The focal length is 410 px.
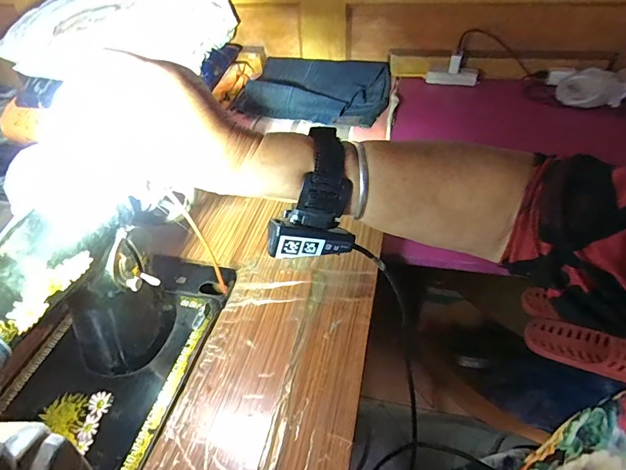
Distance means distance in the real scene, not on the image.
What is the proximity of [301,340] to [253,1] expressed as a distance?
0.892 metres

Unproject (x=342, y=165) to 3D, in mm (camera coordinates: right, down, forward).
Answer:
(21, -50, 300)

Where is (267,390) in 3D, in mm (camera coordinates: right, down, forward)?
(-44, 150, 397)

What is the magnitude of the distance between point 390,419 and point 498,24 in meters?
0.893

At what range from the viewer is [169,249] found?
54.1 centimetres

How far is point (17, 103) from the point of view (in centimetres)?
96.7

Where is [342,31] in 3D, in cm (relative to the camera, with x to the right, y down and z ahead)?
(7.3, -49.9, 100.7)

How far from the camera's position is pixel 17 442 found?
205mm

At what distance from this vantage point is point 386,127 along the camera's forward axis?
0.854 metres

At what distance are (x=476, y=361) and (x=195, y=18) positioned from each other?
1068 mm

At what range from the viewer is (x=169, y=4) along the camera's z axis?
0.855 m

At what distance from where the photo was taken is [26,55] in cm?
89.7

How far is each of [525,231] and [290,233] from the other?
0.178 metres

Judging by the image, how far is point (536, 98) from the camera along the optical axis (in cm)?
93.2

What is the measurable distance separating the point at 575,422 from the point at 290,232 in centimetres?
25.0

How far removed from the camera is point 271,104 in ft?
2.957

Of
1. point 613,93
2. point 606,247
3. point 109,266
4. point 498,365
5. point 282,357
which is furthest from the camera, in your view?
point 498,365

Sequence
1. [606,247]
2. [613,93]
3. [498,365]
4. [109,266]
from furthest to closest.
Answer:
1. [498,365]
2. [613,93]
3. [109,266]
4. [606,247]

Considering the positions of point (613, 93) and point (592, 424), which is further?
point (613, 93)

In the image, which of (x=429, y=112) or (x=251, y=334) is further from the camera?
(x=429, y=112)

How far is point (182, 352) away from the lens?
436 mm

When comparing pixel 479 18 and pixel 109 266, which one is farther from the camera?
pixel 479 18

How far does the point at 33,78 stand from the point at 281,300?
0.878m
